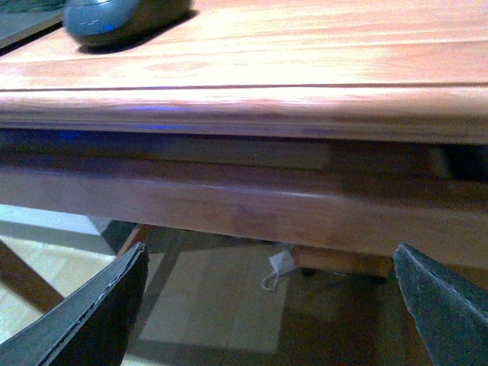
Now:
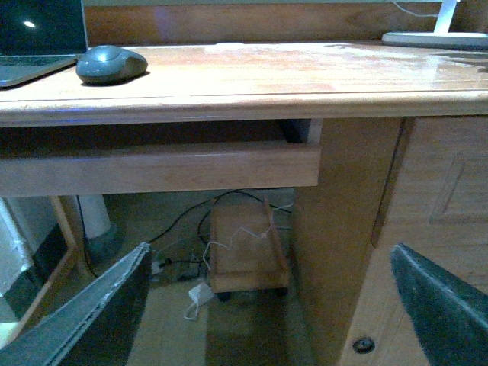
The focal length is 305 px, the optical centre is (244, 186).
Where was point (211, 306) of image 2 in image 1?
[292, 280]
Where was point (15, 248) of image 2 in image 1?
hidden
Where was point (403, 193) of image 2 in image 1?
out of view
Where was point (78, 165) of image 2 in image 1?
[78, 183]
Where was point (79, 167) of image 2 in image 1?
[81, 186]
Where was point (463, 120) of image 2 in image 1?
out of view
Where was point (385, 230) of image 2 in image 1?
out of view
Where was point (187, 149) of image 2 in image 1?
[236, 173]
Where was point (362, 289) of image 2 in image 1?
out of view
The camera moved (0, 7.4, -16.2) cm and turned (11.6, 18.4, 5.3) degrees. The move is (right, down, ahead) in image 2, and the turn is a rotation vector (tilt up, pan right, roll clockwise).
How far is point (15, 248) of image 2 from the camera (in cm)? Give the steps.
In image 1: hidden, so can't triangulate
Estimated depth ≈ 103.8 cm
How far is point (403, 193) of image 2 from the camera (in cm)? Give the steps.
In image 1: out of view, so can't triangulate
Estimated depth ≈ 39.1 cm
